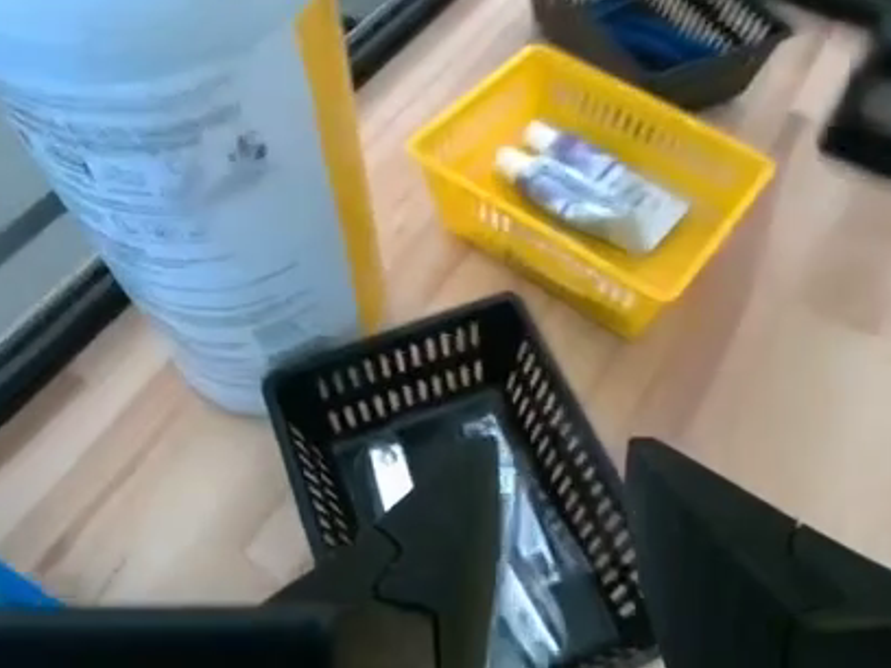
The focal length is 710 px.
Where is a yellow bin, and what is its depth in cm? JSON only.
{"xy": [547, 86], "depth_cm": 39.9}
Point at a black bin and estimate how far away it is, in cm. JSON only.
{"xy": [464, 359], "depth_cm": 31.7}
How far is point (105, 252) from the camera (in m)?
0.239
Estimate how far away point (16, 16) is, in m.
0.159
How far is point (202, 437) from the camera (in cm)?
32.1
